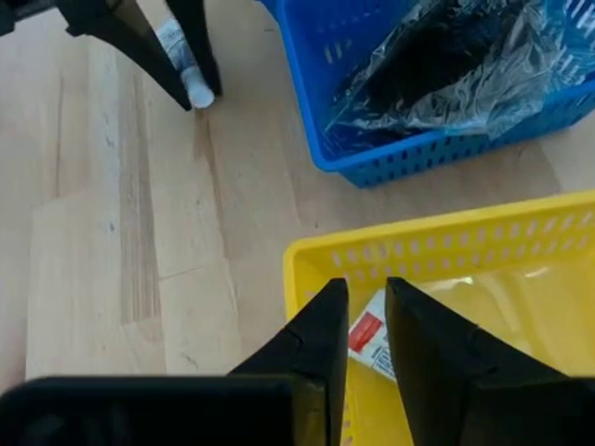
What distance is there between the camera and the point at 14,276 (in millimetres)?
280

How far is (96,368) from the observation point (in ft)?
0.791

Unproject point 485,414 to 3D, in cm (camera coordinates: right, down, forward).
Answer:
(2.5, 2.5, 5.1)

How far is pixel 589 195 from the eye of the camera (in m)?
0.141

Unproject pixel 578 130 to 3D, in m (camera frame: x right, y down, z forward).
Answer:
(0.152, -0.050, 0.206)

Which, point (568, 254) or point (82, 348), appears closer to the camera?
point (568, 254)

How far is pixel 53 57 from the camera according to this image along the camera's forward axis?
345 mm

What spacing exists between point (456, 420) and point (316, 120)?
150 mm

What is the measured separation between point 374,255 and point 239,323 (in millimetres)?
93

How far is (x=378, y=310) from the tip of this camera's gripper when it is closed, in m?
0.091

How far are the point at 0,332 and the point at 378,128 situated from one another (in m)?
0.269

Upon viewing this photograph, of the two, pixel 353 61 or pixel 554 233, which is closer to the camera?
pixel 554 233

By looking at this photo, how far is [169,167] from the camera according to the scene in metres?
0.274

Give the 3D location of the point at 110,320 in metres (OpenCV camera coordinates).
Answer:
(-0.112, 0.059, 0.249)

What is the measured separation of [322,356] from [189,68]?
246 millimetres

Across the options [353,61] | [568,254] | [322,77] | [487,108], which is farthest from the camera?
[353,61]

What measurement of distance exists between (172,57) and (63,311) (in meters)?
0.177

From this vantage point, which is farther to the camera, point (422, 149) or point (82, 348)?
point (82, 348)

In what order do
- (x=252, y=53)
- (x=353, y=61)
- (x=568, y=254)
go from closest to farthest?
(x=568, y=254) < (x=353, y=61) < (x=252, y=53)

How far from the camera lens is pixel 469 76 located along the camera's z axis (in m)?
0.164

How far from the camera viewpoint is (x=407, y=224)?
0.516 feet

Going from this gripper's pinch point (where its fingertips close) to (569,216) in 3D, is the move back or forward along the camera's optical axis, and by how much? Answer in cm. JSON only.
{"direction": "forward", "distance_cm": 4.1}

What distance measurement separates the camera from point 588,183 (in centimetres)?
19.6

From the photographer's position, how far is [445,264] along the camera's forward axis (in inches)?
7.27

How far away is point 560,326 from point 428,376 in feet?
0.485

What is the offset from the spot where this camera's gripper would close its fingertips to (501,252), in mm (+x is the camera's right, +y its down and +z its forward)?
(75, -6, 69)

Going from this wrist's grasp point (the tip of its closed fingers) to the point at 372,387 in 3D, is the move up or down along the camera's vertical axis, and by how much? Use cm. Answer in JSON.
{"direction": "down", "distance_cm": 6.1}
